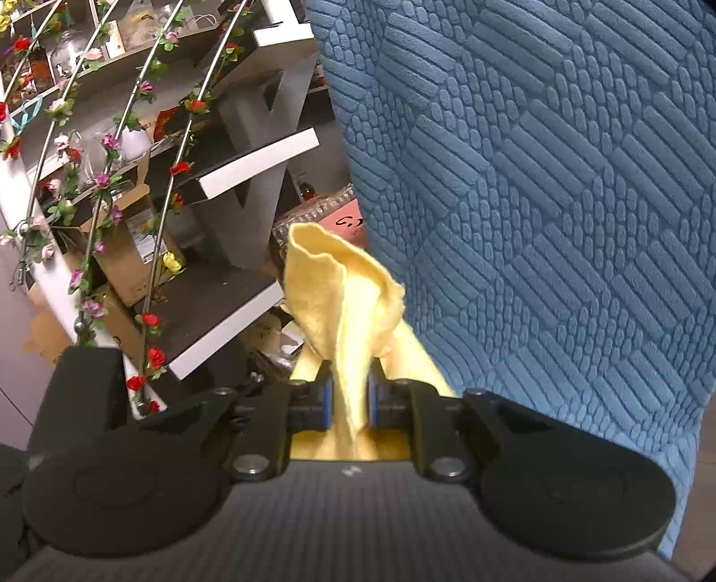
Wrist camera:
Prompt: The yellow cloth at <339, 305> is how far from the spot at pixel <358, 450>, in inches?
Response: 2.0

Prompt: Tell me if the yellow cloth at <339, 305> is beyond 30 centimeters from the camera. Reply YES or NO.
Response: NO

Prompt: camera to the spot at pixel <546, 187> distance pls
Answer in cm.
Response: 18.9

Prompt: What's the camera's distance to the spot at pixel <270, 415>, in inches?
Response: 2.9

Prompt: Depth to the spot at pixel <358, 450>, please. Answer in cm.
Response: 9.6

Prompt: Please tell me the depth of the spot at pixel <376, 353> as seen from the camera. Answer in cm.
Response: 12.3

